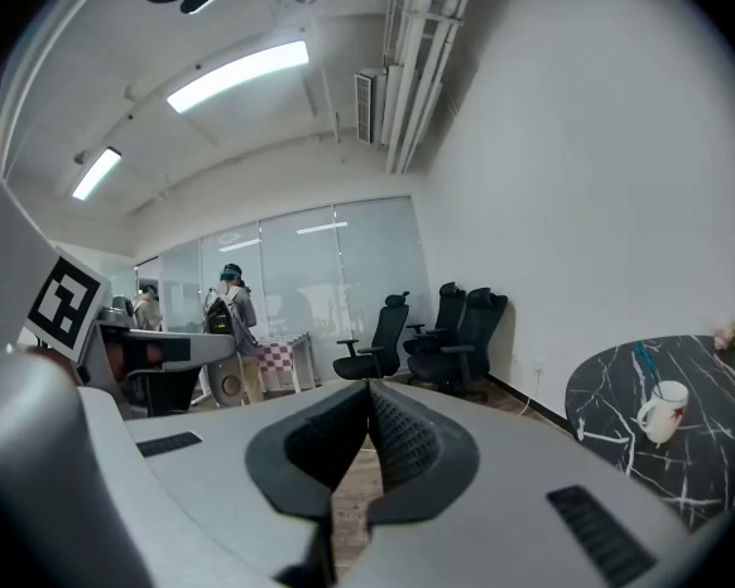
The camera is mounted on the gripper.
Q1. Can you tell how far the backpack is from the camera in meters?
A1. 1.49 m

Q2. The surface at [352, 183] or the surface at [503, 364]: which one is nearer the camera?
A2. the surface at [503, 364]

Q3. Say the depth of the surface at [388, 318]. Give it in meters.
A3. 2.13 m

